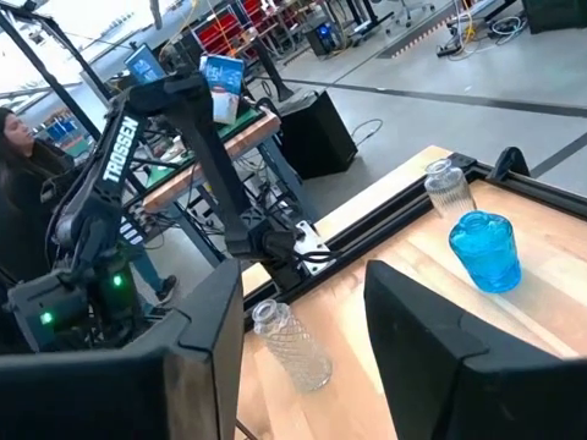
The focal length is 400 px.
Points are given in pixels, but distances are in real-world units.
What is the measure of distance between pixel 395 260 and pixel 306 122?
2442 millimetres

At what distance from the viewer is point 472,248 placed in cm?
47.6

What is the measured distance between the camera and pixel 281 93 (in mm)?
4567

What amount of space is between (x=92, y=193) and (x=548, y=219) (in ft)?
1.94

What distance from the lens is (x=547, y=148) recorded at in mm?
2094

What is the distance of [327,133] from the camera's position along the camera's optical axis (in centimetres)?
294.5

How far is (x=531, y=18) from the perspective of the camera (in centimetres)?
318.5

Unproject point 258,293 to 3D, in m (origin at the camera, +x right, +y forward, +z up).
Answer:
(-0.067, 0.747, -0.139)

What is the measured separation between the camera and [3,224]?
284.3cm

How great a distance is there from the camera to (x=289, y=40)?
5.14 m

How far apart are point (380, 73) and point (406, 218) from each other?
13.774 ft

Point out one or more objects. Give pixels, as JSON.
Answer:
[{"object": "person", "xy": [17, 154]}]

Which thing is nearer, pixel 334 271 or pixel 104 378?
pixel 104 378

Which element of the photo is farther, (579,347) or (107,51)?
(107,51)

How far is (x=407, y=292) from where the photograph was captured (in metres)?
0.09

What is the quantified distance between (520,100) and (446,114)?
50.6 centimetres

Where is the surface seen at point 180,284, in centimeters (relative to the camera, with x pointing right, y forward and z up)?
(-79.2, 272.3, -44.7)

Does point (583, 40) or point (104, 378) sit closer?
point (104, 378)
